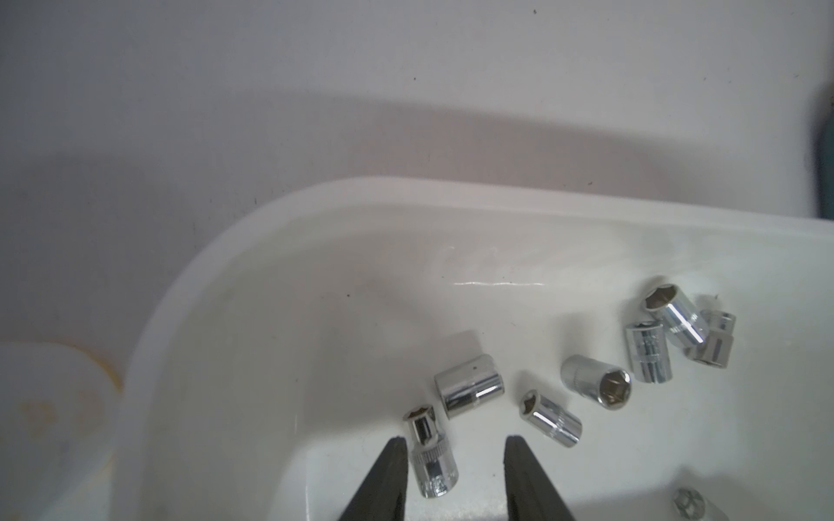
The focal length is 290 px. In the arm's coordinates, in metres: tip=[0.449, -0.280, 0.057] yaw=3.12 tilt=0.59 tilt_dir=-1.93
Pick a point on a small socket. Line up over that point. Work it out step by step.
Small socket: pixel (431, 455)
Where the gripper would land: (420, 405)
Gap right in the picture ≈ 0.004 m
Gap up in the picture ≈ -0.020 m
Picture right, in the arm's axes = (cos(yaw), sin(yaw)) = (cos(3.12), sin(3.12)) = (-1.000, 0.022)
Picture up, in the arm's axes = (-sin(yaw), cos(yaw)) = (-0.022, -1.000)
Move = gap right × picture right + gap up × picture up = 0.004 × (-1.000, 0.022) + (-0.020) × (-0.022, -1.000) = (-0.004, 0.020) m
New position = tip + move = (0.449, -0.280) + (-0.004, 0.020) = (0.445, -0.260) m
Distance to move = √((-0.004)² + 0.020²) = 0.02040 m
Lined up before the move (within 0.02 m)? 0.02040 ≥ 0.02, so no
